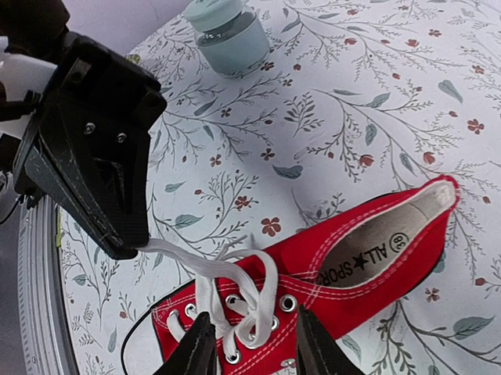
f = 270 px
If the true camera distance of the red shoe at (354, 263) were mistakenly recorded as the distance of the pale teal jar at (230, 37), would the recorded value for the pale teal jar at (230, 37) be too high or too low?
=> Too low
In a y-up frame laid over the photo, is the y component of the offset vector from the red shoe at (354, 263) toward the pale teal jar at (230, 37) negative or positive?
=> Positive
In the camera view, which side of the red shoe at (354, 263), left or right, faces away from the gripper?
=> Right
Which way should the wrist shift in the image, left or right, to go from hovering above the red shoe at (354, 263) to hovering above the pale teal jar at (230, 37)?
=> Left
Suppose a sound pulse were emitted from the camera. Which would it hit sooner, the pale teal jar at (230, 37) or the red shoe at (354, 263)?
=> The red shoe
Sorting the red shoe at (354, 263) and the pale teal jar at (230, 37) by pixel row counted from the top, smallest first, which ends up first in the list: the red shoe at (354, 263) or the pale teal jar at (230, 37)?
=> The pale teal jar
